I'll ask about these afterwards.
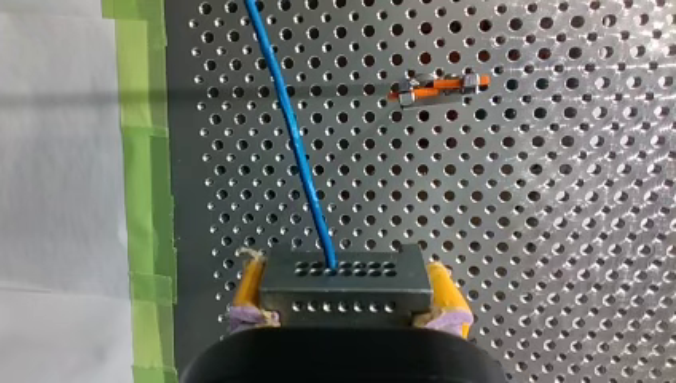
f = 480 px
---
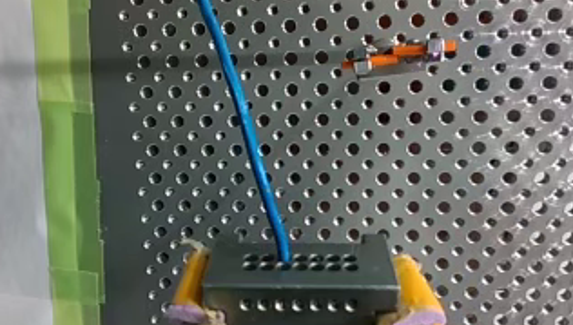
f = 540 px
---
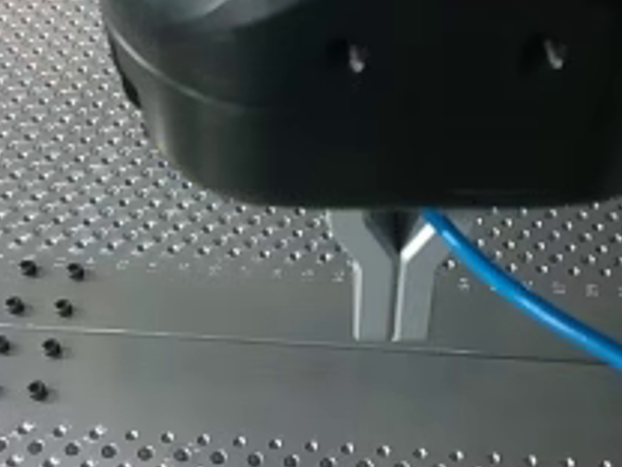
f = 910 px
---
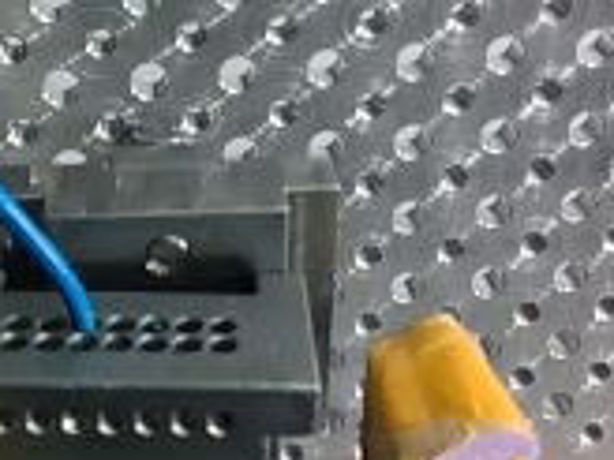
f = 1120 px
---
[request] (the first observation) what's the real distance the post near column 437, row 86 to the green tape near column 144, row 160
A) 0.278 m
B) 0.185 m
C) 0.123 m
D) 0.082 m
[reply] A
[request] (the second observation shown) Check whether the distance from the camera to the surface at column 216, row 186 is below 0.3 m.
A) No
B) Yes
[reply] A
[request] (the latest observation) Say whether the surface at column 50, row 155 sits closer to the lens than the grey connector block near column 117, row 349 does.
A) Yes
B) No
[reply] B
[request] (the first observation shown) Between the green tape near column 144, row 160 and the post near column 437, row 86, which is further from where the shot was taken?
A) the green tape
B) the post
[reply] A
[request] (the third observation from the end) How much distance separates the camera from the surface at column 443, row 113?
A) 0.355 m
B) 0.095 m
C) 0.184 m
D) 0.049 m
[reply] A
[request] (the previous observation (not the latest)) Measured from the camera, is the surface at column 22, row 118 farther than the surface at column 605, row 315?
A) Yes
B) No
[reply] A
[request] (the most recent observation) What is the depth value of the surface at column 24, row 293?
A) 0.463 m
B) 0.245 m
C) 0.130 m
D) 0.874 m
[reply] C
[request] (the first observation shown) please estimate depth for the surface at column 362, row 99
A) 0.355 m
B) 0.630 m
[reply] A
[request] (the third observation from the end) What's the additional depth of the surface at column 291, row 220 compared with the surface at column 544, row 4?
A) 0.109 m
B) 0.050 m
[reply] B
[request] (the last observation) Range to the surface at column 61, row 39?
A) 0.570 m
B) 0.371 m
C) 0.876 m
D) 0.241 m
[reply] D
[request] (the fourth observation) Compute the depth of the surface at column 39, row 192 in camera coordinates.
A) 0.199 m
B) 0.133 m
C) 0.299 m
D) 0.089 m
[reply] B
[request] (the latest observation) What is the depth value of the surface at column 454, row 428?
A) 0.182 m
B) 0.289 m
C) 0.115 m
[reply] C
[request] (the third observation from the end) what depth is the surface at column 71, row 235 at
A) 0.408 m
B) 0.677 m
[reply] A
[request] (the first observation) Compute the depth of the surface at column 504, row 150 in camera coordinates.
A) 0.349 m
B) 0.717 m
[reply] A
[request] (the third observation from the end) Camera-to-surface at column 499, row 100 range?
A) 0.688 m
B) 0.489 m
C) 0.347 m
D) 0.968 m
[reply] C
